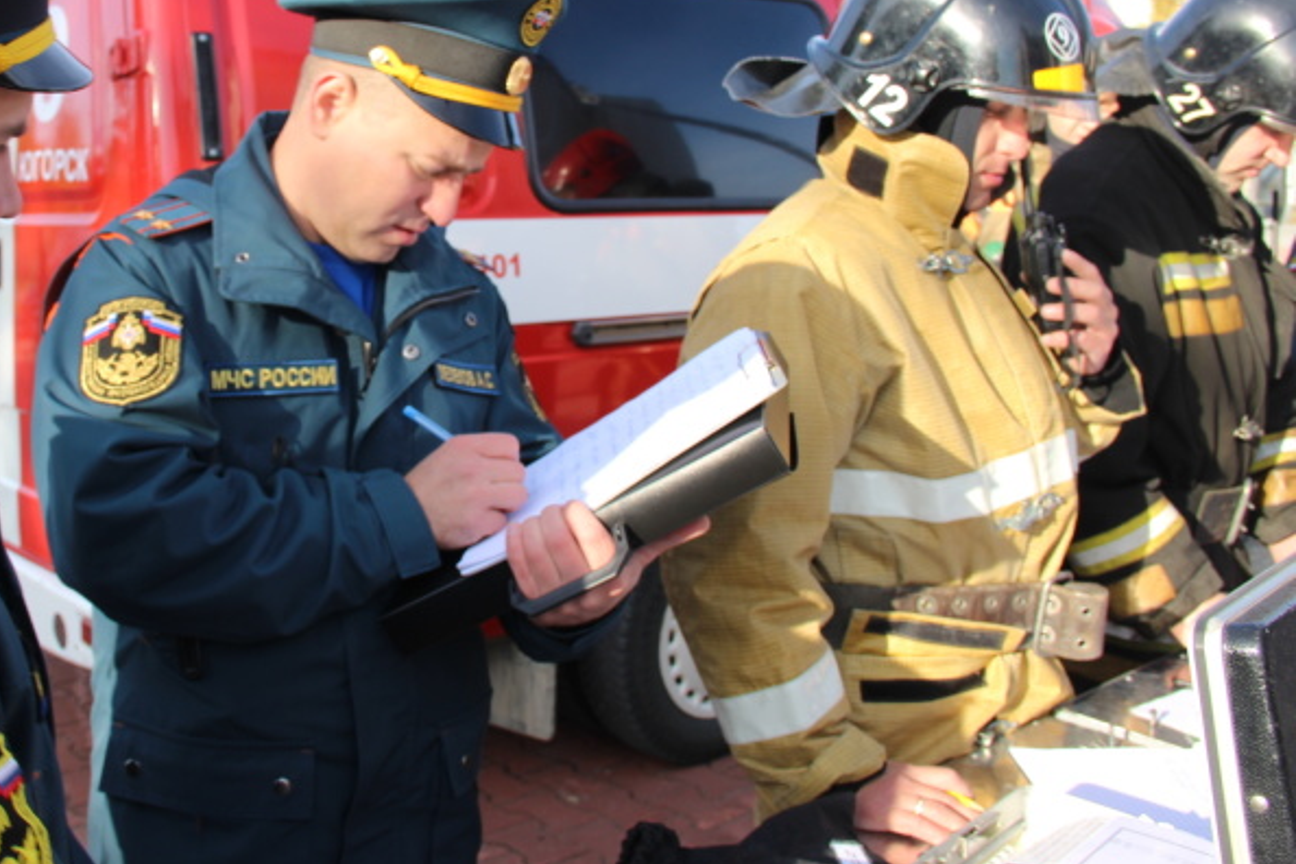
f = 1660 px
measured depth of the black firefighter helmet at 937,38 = 4.7 ft
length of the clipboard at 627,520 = 1.0 ft
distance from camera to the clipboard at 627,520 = 3.7 ft
